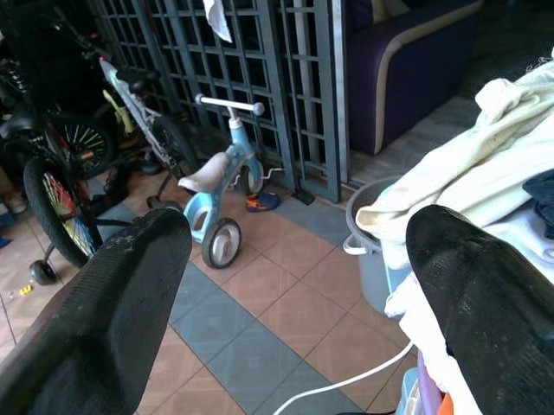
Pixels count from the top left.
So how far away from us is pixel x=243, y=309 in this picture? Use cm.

103.7

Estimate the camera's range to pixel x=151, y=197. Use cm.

142.8

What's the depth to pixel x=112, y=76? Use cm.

153.3

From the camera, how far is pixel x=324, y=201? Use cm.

132.3

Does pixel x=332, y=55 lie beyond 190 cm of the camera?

nope

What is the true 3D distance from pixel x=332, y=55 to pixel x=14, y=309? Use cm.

135.8

